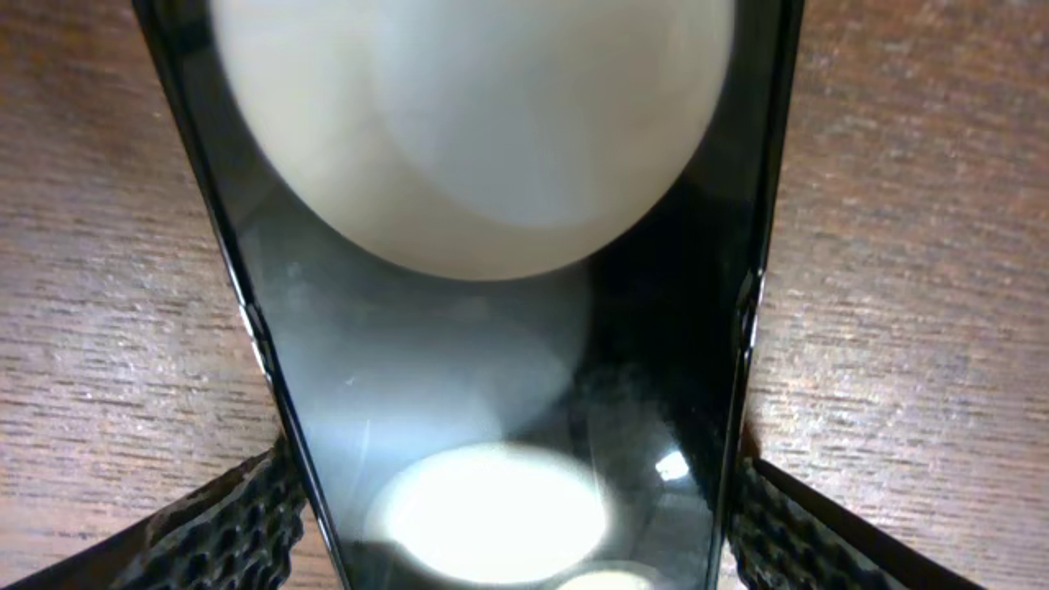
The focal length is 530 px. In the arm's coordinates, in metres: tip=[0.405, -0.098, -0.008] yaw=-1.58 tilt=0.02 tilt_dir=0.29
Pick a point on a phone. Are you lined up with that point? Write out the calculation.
Phone: at (512, 407)
Where the gripper would land: (520, 484)
Error right in the image: about -0.001 m
Error up in the image: about 0.017 m
Image right, in the arm's axes = (cos(yaw), sin(yaw)) = (cos(-1.58), sin(-1.58)) = (-0.009, -1.000)
Image up, in the arm's axes = (-sin(yaw), cos(yaw)) = (1.000, -0.009)
Move = error right * image right + error up * image up = -0.001 * (-0.009, -1.000) + 0.017 * (1.000, -0.009) = (0.017, 0.001) m
Target = tip + move = (0.405, -0.098) + (0.017, 0.001) = (0.422, -0.097) m
Length of the move = sqrt(0.017^2 + 0.001^2) = 0.017 m
Lined up (within 0.02 m)? 0.017 < 0.02, so yes
